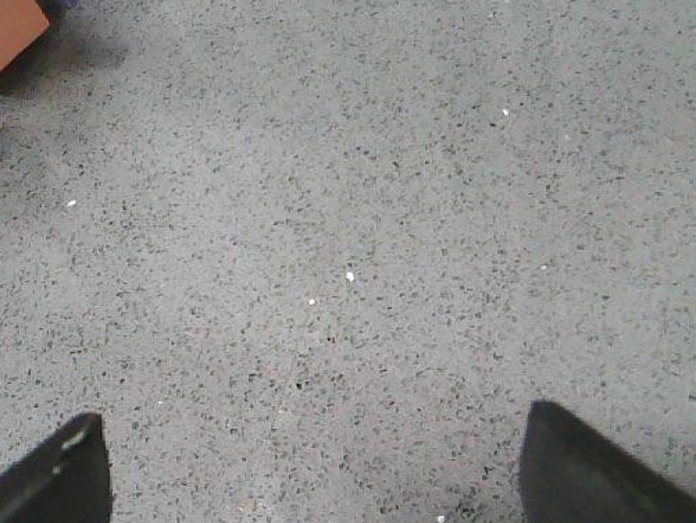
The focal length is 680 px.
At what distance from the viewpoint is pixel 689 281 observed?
28.2 centimetres

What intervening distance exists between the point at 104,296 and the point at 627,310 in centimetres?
23.8

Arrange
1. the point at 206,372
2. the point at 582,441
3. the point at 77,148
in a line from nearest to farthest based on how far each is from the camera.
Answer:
1. the point at 582,441
2. the point at 206,372
3. the point at 77,148

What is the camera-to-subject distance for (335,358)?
0.295 m

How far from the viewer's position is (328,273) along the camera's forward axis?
315 millimetres

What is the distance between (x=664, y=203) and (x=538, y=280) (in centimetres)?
6.3

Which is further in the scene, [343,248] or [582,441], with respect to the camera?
[343,248]

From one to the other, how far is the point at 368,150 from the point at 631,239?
0.127 metres

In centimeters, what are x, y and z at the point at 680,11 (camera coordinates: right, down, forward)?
(16.0, -12.1, 34.5)

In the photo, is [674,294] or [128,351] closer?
[674,294]

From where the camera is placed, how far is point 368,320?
30.1 centimetres

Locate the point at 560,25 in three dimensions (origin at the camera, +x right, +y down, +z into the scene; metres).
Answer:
(0.107, -0.119, 0.356)

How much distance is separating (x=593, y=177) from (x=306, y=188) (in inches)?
5.22

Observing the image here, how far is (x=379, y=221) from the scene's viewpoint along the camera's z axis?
32.3cm

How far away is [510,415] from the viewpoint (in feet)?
0.887

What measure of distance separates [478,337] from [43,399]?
0.201 metres

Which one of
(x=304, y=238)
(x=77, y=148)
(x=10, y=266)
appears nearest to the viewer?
(x=304, y=238)

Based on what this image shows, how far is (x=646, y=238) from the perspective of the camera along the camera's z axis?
294 millimetres

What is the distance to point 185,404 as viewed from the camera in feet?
0.980

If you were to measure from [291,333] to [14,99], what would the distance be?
0.811 feet

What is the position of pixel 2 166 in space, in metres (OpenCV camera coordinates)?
(-0.200, -0.055, 0.390)

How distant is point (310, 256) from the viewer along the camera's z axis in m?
0.321

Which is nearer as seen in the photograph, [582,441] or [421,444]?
[582,441]
